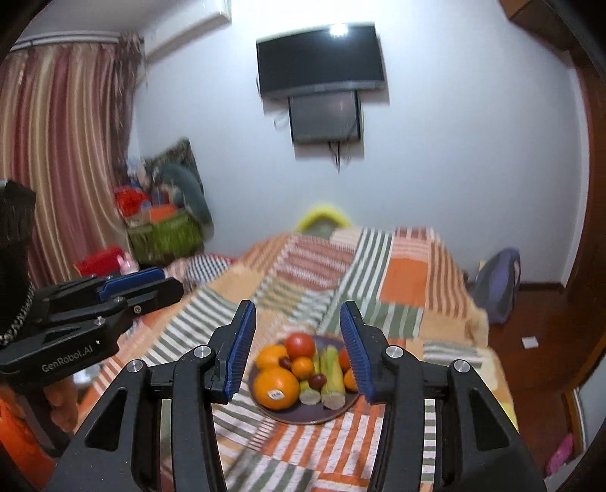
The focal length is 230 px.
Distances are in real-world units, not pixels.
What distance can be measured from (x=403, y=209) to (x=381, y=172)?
0.263 meters

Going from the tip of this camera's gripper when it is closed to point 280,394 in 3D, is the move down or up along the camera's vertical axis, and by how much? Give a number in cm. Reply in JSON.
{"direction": "down", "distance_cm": 16.9}

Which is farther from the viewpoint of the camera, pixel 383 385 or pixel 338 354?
pixel 338 354

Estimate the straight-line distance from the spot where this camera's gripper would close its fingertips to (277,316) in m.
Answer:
0.396

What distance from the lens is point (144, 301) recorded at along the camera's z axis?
0.120m

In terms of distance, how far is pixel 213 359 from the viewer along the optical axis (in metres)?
0.072

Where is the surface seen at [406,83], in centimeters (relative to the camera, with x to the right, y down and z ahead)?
(62.6, -95.3, 96.2)

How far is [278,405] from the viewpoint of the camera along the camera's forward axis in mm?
287

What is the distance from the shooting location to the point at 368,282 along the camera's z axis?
0.584 meters

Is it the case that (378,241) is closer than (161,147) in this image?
Yes

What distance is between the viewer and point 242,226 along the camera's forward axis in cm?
168.0

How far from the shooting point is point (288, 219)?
5.091 ft

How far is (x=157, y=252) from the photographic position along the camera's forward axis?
141.5 centimetres

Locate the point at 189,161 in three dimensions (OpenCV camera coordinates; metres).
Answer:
(-0.789, -0.669, 1.529)

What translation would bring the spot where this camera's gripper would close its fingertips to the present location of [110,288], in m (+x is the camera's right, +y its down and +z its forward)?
(-0.143, -0.008, 0.007)

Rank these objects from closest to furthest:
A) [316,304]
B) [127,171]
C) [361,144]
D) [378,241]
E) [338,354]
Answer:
[338,354] → [316,304] → [378,241] → [361,144] → [127,171]

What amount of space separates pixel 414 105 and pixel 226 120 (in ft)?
3.944

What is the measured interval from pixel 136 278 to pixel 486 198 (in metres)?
1.633

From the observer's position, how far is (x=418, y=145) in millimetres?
1102

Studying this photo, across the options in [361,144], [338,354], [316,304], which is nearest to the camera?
[338,354]

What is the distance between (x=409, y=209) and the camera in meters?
1.278

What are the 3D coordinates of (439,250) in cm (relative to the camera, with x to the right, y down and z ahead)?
(45.7, -0.1, 64.3)

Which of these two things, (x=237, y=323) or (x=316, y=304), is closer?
(x=237, y=323)

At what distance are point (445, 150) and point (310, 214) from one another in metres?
0.945

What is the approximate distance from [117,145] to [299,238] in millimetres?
1899

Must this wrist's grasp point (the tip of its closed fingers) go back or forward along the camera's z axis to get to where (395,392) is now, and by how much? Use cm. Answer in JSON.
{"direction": "back", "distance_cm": 7.3}

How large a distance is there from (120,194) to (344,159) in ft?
5.506
